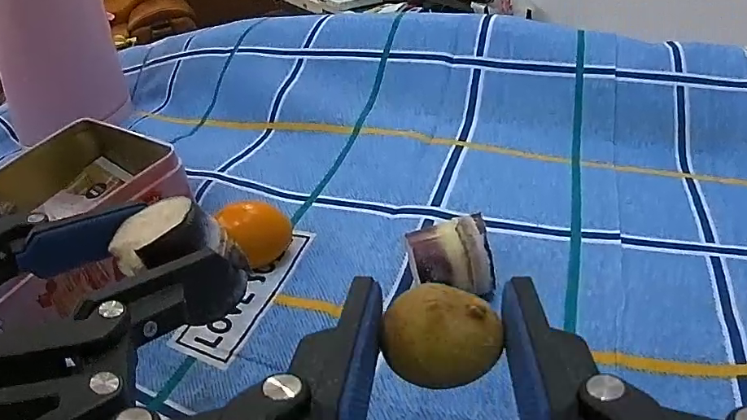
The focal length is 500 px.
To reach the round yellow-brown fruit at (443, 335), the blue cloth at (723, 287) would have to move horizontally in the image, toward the left.
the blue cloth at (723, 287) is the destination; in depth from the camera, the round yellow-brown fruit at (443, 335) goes farther
